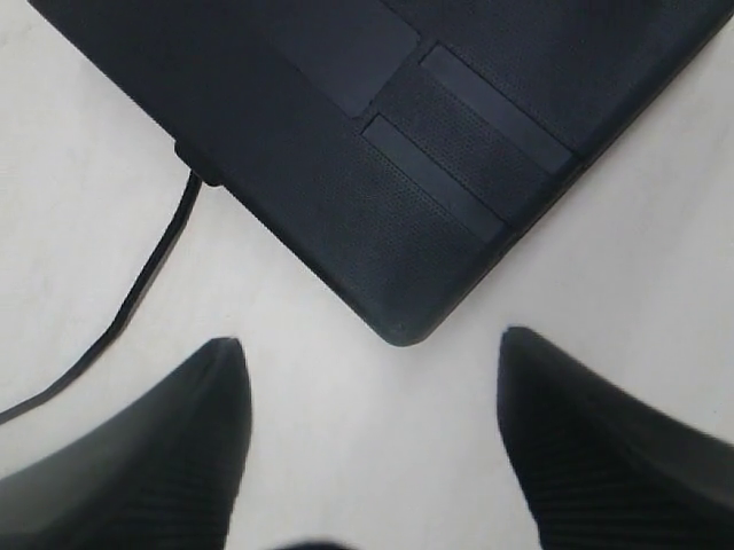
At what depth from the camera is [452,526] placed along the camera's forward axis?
31.4cm

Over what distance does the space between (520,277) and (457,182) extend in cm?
8.8

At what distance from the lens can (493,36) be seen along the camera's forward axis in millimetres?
228

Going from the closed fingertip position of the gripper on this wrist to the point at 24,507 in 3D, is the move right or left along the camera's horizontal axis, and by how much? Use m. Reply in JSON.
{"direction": "left", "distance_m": 0.037}

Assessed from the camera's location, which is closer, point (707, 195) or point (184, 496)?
point (184, 496)

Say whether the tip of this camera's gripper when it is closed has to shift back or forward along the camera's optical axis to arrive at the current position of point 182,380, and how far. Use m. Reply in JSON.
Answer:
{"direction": "back", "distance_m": 0.024}

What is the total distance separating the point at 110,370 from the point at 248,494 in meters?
0.118

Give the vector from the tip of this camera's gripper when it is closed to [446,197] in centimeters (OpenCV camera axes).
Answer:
(3.2, -5.4, 11.6)

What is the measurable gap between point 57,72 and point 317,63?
20.2 centimetres

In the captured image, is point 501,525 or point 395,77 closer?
point 395,77

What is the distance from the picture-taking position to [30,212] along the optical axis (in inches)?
14.62

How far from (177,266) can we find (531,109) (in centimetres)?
22.9

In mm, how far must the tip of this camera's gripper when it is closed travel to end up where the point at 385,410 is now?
209

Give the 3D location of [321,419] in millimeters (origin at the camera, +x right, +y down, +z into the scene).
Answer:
(-25, 100, 330)

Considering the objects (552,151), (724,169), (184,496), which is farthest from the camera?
(724,169)

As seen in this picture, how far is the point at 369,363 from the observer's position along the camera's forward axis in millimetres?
321

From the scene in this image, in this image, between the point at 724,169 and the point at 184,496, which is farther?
the point at 724,169

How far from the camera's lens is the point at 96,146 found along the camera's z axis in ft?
1.169

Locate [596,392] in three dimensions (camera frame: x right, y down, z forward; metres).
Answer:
(0.035, 0.022, 0.086)

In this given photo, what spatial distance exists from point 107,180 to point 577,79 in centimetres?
28.0

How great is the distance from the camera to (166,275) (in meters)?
0.350

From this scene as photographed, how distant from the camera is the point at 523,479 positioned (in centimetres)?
10.6

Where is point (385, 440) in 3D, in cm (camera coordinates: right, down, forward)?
(1.2, 10.8, 32.1)

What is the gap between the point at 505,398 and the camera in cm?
11.3

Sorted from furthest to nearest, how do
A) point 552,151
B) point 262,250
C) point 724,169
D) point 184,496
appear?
point 262,250 > point 724,169 > point 552,151 > point 184,496

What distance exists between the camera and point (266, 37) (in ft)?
0.857

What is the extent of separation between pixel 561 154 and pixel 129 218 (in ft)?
0.855
